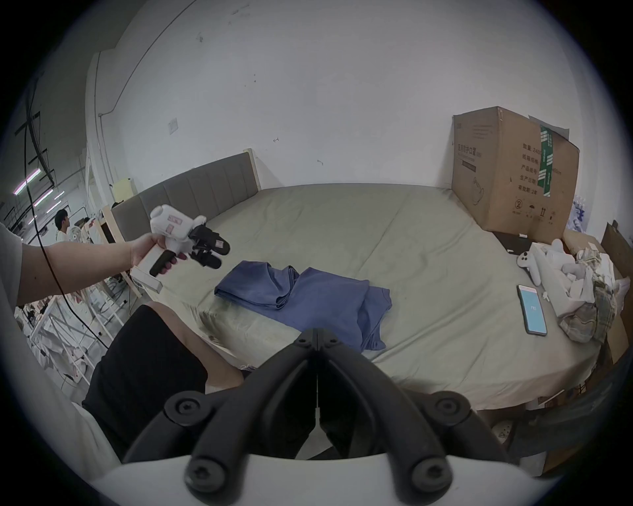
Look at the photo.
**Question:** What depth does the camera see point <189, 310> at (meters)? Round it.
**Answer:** 0.48 meters.

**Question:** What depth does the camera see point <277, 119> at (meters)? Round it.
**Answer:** 1.17 meters.

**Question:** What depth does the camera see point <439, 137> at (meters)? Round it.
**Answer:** 0.87 meters.

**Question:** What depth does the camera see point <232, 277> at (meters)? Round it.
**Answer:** 0.47 meters.

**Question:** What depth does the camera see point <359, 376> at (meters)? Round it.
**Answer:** 0.06 meters.

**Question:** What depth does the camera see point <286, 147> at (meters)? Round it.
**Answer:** 1.29 meters.

